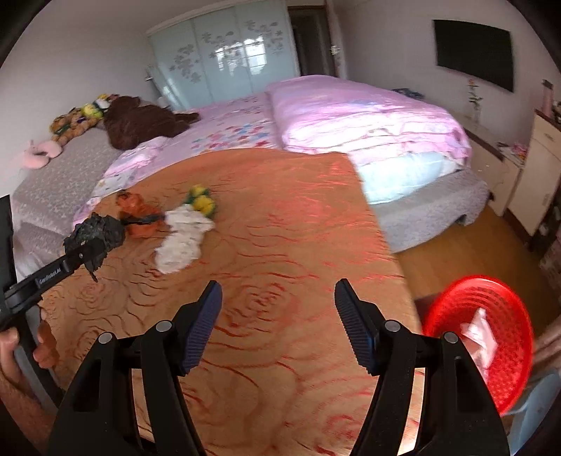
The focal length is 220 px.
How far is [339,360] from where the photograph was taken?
0.470 feet

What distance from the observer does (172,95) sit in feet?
9.19

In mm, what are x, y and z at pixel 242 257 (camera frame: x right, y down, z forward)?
(-39, 29, 235)

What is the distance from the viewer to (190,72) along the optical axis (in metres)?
2.61

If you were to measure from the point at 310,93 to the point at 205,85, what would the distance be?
2916 millimetres

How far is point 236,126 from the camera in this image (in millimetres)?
1083

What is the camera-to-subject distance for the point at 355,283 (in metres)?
0.19

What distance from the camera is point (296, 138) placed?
633 millimetres

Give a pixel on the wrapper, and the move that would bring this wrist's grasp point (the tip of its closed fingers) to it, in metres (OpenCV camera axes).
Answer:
(137, 214), offset (-0.212, -0.062, 0.144)

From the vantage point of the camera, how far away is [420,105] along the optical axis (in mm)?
682

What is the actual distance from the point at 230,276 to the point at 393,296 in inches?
6.42

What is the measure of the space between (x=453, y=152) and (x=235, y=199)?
98.4cm

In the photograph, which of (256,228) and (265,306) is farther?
(256,228)

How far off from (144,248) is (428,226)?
3.259 ft

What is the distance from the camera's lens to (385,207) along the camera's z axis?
29.26 inches

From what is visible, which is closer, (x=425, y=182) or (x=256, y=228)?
(x=256, y=228)

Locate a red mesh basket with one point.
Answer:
(480, 347)

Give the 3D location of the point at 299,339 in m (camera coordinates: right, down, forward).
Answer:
(0.017, 0.089, 0.162)

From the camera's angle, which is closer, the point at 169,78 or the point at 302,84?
the point at 302,84
